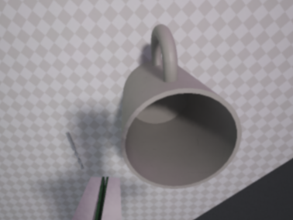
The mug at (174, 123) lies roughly 16 centimetres from the fingertips.
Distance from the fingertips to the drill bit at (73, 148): 18 centimetres.
